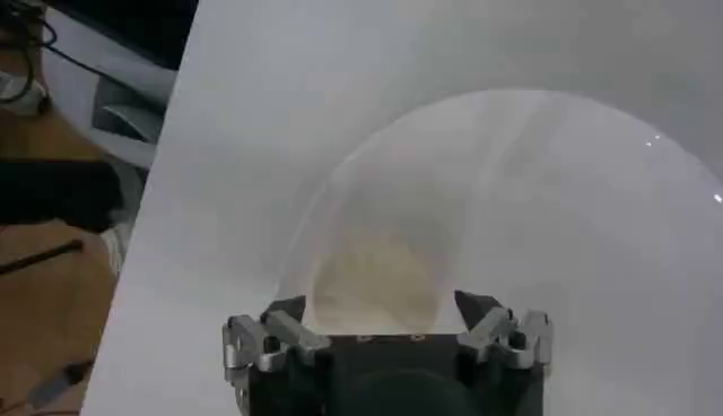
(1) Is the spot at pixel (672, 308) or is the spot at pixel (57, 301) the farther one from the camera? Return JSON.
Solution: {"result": "spot at pixel (57, 301)"}
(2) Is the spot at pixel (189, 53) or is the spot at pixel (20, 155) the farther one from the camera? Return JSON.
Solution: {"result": "spot at pixel (20, 155)"}
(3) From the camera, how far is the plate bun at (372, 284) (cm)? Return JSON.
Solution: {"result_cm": 24.5}
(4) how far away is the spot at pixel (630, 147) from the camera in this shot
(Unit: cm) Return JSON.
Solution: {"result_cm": 23.2}
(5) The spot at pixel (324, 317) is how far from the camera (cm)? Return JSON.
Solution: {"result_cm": 24.0}
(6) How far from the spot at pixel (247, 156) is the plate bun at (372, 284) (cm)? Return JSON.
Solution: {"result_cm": 12.8}
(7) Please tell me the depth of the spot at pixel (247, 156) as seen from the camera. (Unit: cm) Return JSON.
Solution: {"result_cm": 26.8}
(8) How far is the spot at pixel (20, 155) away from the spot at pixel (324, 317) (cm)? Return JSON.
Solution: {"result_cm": 127.9}
